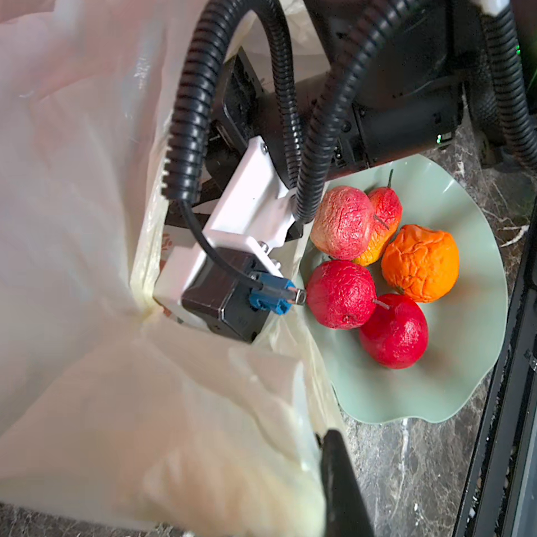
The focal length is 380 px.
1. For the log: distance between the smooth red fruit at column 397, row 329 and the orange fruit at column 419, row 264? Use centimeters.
Best guess: 5.7 cm.
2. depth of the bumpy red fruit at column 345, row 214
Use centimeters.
The bumpy red fruit at column 345, row 214 sits about 29.8 cm away.
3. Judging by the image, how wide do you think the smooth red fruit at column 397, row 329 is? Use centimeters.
Just about 5.2 cm.
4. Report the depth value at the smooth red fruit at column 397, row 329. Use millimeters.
Depth: 309 mm.
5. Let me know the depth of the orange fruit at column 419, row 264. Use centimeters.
About 32.8 cm.
